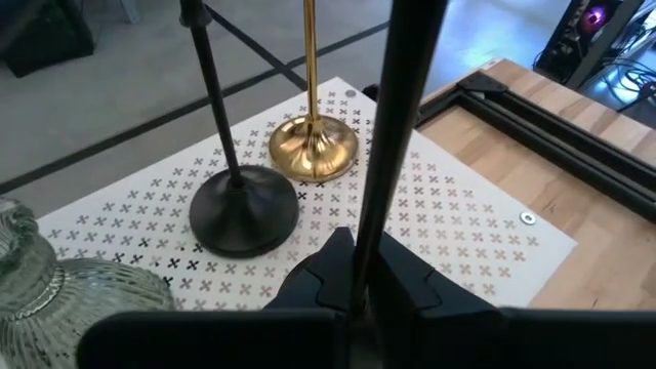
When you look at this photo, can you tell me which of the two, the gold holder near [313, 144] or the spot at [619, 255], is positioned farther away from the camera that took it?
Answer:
the spot at [619, 255]
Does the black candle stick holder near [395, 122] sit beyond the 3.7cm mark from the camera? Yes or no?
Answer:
yes
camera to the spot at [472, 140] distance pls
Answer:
51cm
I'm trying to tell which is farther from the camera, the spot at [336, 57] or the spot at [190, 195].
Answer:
the spot at [336, 57]
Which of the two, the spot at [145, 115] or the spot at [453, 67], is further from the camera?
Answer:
the spot at [453, 67]
